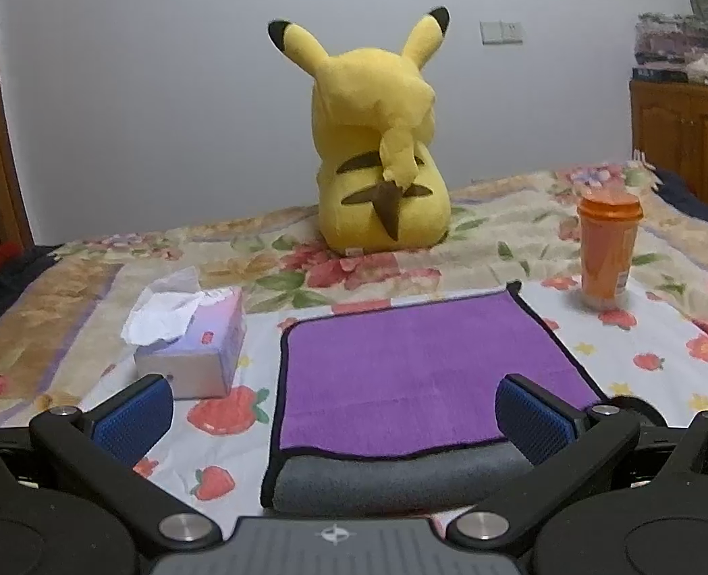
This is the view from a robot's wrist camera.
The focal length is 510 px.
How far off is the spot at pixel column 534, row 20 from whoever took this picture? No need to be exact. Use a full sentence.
The spot at pixel column 534, row 20 appears at a camera distance of 167cm.
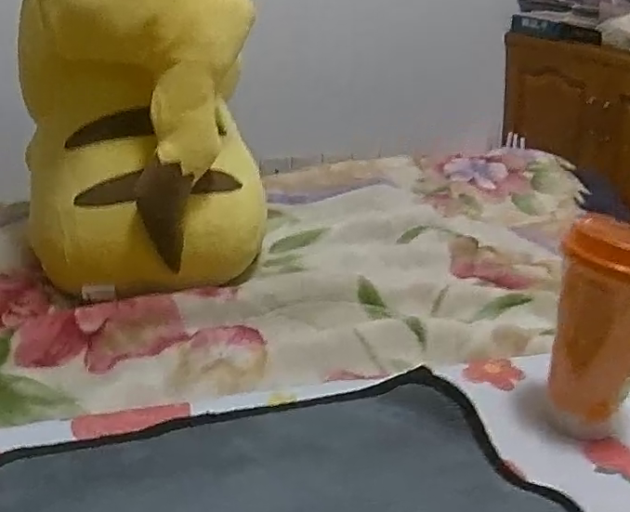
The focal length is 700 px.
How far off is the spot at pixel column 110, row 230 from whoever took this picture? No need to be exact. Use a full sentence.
The spot at pixel column 110, row 230 appears at a camera distance of 59cm.
